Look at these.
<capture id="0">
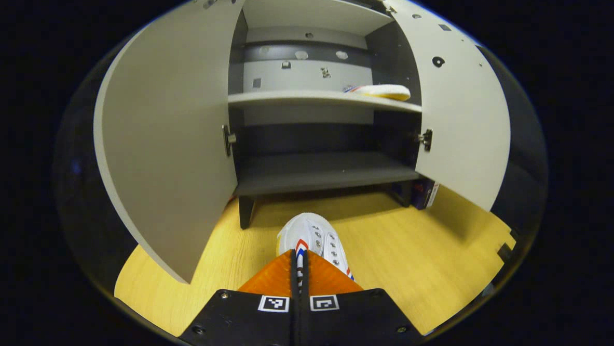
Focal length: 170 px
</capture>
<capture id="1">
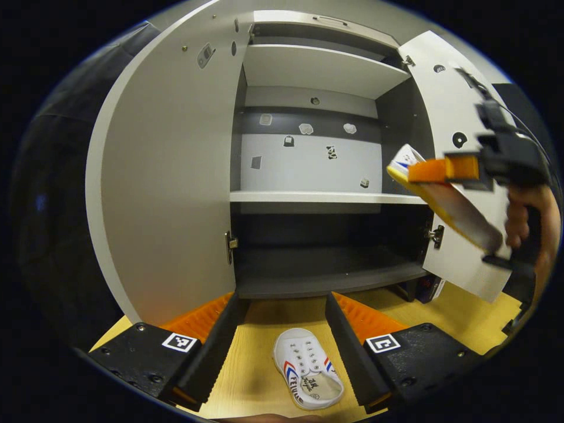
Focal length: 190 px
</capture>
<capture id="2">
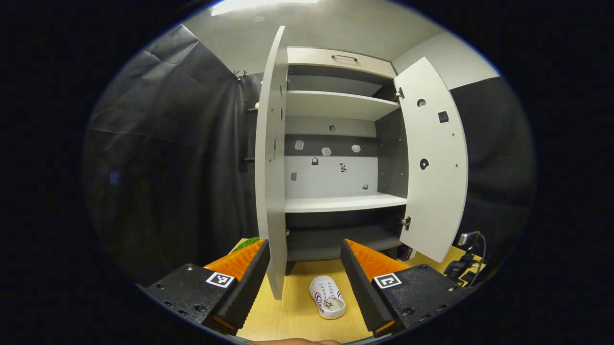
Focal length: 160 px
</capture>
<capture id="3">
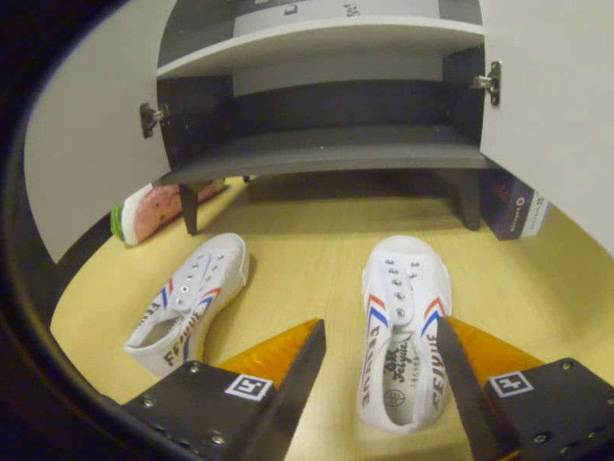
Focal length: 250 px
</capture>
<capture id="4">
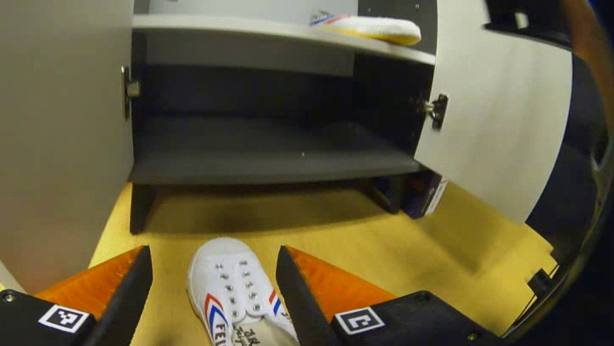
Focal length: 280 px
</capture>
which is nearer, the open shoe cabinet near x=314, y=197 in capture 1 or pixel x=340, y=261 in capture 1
I'd say the open shoe cabinet near x=314, y=197 in capture 1.
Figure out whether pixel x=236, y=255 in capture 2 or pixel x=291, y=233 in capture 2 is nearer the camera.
Pixel x=236, y=255 in capture 2 is closer.
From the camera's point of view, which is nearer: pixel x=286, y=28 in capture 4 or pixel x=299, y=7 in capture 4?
Pixel x=286, y=28 in capture 4 is nearer.
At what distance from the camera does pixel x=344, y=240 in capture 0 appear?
Looks like 344 mm.
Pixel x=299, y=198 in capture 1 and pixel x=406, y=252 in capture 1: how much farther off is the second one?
123 mm farther.
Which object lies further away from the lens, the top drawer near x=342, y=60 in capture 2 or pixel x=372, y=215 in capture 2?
Farther: pixel x=372, y=215 in capture 2
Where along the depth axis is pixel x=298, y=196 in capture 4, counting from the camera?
Depth: 519 mm.
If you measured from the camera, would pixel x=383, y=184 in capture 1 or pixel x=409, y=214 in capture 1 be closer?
Pixel x=409, y=214 in capture 1 is nearer the lens.
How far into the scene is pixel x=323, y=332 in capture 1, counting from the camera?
It's 315 mm away.
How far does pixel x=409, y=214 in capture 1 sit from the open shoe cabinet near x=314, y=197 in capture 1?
Approximately 324 mm.
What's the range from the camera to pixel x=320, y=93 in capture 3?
Looks like 461 mm.
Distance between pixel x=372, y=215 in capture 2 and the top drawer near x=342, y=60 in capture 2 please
Somewhere around 868 mm.
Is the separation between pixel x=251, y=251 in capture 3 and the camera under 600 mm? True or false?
true
